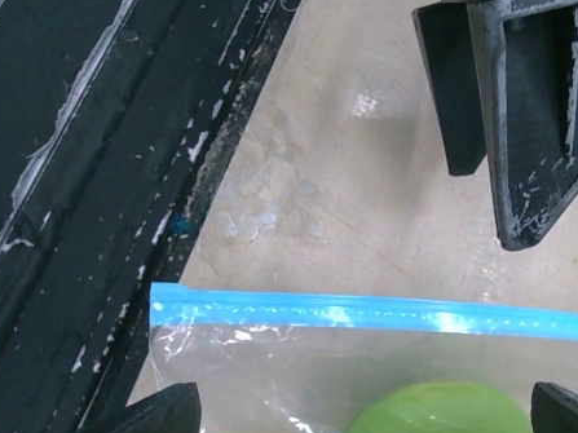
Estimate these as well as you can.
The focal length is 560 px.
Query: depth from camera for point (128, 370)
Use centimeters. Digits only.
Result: 26.6
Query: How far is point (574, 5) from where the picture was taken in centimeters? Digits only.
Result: 13.9
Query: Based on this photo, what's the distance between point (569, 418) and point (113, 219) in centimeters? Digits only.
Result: 22.5
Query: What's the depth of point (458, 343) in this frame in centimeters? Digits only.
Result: 28.5
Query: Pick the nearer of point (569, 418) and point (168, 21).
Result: point (569, 418)
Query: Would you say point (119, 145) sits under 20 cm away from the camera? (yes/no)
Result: no
